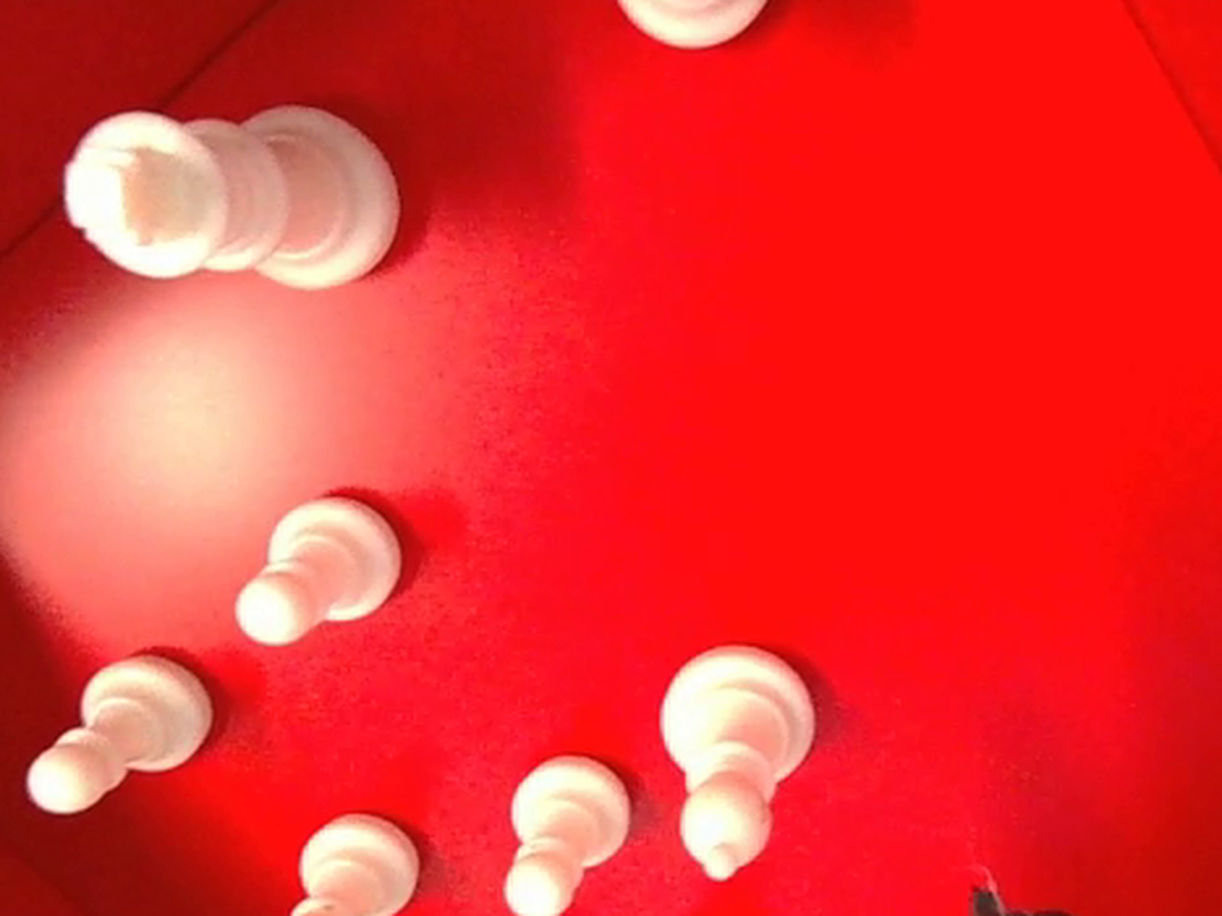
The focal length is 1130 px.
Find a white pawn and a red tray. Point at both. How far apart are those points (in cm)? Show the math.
White pawn: pixel (147, 710), depth ~ 14.4 cm
Red tray: pixel (959, 338), depth ~ 13.3 cm
Offset across the image ~ 11.3 cm
Depth offset = 14.4 - 13.3 = 1.1 cm
Straight-line distance = sqrt(offset across the image**2 + depth offset**2) = sqrt(11.3**2 + 1.1**2) = 11.4 cm
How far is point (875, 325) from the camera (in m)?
0.13
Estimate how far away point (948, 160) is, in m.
0.13
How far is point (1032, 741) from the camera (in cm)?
15.1
